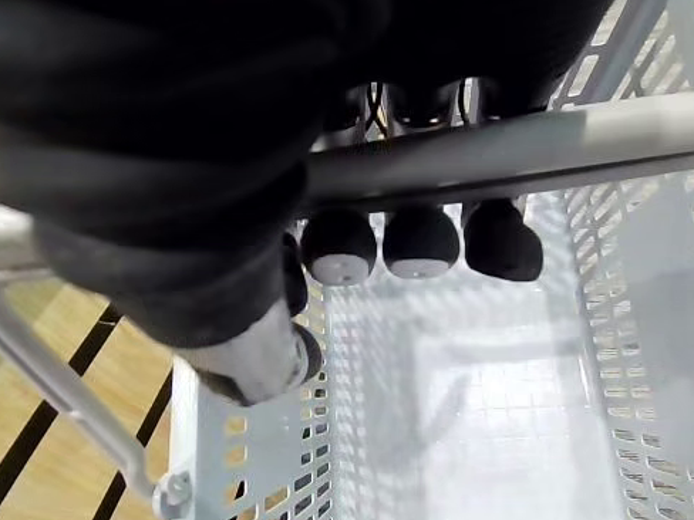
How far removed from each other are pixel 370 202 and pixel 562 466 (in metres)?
0.311

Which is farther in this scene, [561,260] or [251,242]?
[561,260]

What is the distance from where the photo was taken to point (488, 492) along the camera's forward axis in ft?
1.020

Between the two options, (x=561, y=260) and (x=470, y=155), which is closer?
(x=470, y=155)

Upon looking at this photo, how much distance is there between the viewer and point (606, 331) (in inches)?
11.81

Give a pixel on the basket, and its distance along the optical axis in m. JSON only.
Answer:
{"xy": [248, 496], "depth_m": 0.208}

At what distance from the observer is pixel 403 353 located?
34.8 cm

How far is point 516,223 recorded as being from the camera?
105mm

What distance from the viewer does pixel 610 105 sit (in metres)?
0.080

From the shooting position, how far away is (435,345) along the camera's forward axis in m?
0.346

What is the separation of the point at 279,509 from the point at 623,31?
31.0cm

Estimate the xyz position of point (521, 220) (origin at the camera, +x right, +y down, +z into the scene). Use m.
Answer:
(0.043, -0.009, 0.107)

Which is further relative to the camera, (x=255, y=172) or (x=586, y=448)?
(x=586, y=448)

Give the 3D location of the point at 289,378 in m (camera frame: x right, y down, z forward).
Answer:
(-0.013, 0.027, 0.095)

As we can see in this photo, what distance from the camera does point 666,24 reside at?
0.664ft

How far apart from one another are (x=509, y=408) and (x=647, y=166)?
11.16 inches

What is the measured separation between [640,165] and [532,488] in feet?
0.989

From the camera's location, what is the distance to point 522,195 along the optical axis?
3.85 inches
